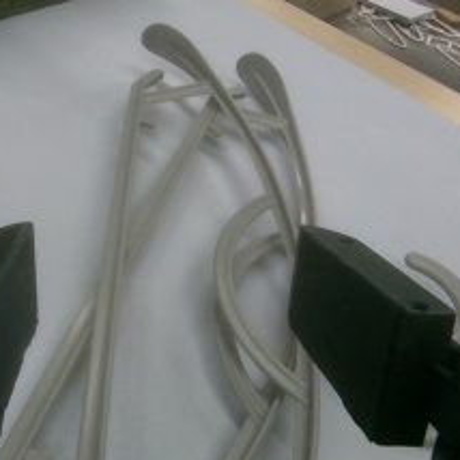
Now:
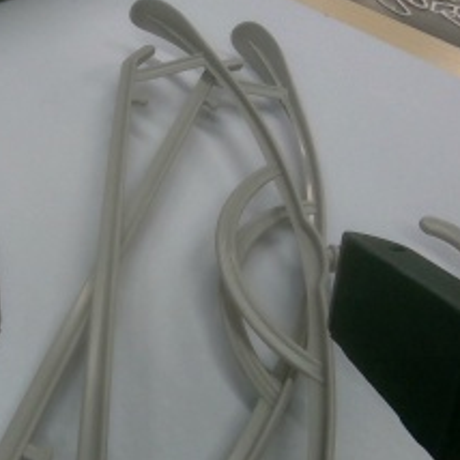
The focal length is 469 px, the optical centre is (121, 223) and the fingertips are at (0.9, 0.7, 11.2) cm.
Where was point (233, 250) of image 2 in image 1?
[229, 272]
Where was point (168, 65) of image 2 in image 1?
[176, 90]
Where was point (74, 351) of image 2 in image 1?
[74, 364]
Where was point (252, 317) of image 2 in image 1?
[243, 336]
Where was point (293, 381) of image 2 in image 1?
[280, 401]
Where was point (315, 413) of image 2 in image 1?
[300, 433]
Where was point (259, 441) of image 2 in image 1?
[245, 457]
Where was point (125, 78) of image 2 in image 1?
[134, 100]
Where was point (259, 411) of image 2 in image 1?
[246, 429]
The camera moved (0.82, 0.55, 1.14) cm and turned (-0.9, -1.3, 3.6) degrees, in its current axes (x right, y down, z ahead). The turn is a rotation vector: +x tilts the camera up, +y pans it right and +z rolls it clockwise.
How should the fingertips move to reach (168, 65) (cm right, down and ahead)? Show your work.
Same point in image 1: (176, 90)
Lens distortion: small
Corrected for the turn = (176, 90) rotated by (0.9, 1.3, -3.6) degrees = (178, 78)
Parallax in y = 78 - 65 = 13 px
Pixels from centre = 78 - 223 = -145 px
Depth = (focal length · move down - pixels from centre · move ahead) / parallax = (469 · 0.55 - (-145) · 1.14) / 13 = (257.95 - (-165.3)) / 13 = 423.25 / 13 = 32.6 cm
Right of the camera = (x - centre x) · depth / focal length = (168 - 121) · 32.6 / 469 = 3.3 cm
Down from the camera = (y - centre y) · depth / focal length = (65 - 223) · 32.6 / 469 = -11.0 cm
Offset = (right, down, depth) - fingertips = (3.3, -11.0, 32.6) - (0.9, 0.7, 11.2) = (2.4, -11.7, 21.4) cm
Would closing now pinch that exact spot? no
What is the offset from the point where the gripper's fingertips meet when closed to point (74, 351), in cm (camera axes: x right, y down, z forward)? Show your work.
Same point in image 1: (74, 364)
Lens distortion: small
Corrected for the turn = (74, 364) rotated by (0.9, 1.3, -3.6) degrees = (94, 358)
Parallax in x = 94 - 74 = 20 px
Pixels from centre = 94 - 121 = -27 px
Depth = (focal length · move right - pixels from centre · move ahead) / parallax = (469 · 0.82 - (-27) · 1.14) / 20 = (384.58 - (-30.78)) / 20 = 415.36 / 20 = 20.8 cm
Right of the camera = (x - centre x) · depth / focal length = (74 - 121) · 20.8 / 469 = -2.1 cm
Down from the camera = (y - centre y) · depth / focal length = (351 - 223) · 20.8 / 469 = 5.7 cm
Offset = (right, down, depth) - fingertips = (-2.1, 5.7, 20.8) - (0.9, 0.7, 11.2) = (-3.0, 5.0, 9.6) cm
Would closing now pinch that exact spot? no
